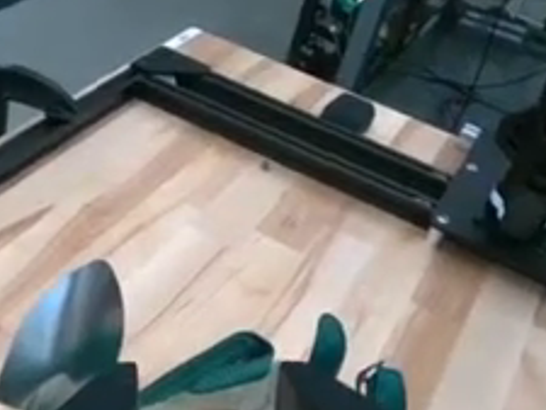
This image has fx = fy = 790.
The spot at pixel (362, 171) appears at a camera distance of 77.1 centimeters.
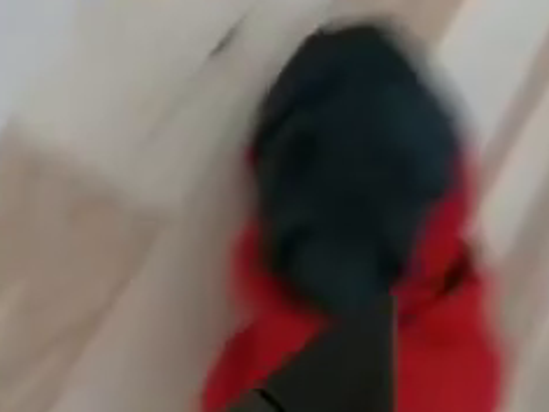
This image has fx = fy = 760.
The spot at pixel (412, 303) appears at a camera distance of 20.2 centimeters.
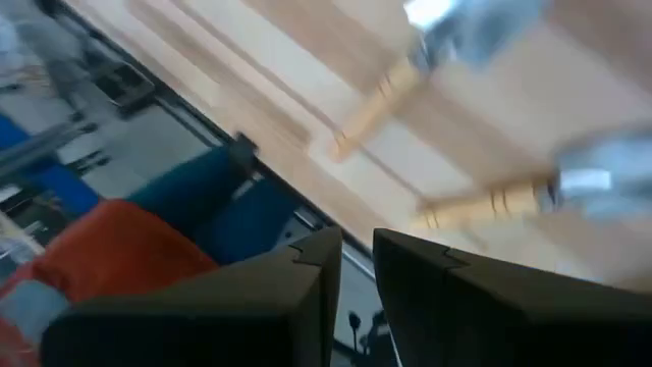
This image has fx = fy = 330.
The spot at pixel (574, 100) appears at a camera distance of 15.6 centimeters.
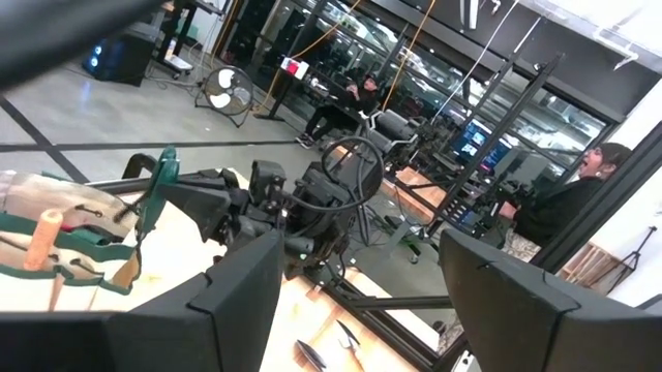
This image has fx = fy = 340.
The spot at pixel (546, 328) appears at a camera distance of 6.1 centimeters.
